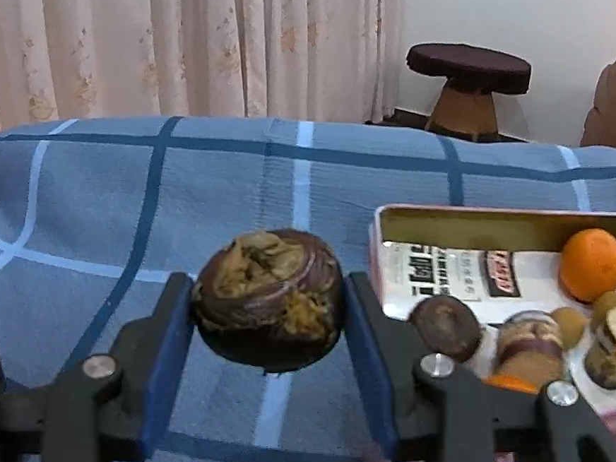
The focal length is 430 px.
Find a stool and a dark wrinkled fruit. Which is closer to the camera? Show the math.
Stool: at (475, 73), depth ~ 171.2 cm
Dark wrinkled fruit: at (268, 299), depth ~ 10.1 cm
Depths: 10.1 < 171.2
Closer to the camera: dark wrinkled fruit
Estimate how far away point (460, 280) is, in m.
0.24
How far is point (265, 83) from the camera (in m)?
1.54
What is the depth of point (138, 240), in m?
0.28
